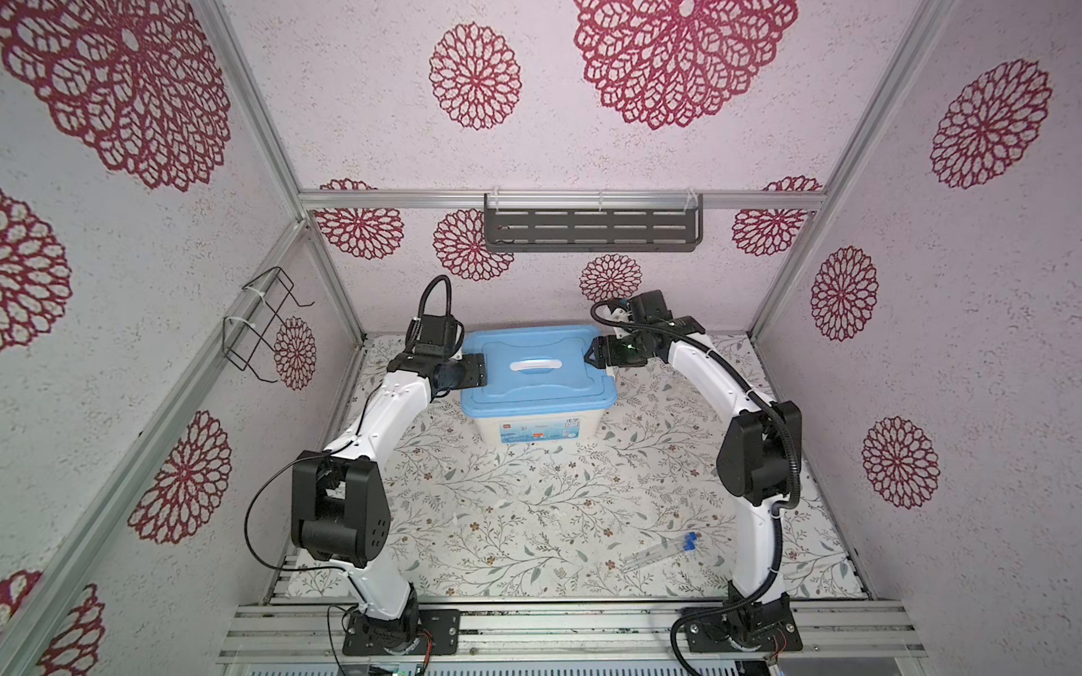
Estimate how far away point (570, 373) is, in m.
0.921
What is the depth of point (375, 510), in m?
0.483
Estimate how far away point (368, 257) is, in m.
1.077
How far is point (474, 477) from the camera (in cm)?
95.5
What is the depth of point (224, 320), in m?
0.735
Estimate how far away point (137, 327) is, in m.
0.586
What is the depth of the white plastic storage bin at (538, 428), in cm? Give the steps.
Opposite edges: (478, 433), (597, 424)
Actual span ≈ 27.1 cm
Span in the image = √((597 − 478)² + (433 − 424)²) = 119 px
Focal length ≈ 420 px
Distance = focal length × actual span / span in the image = 420 × 27.1 / 119 = 95.6 cm
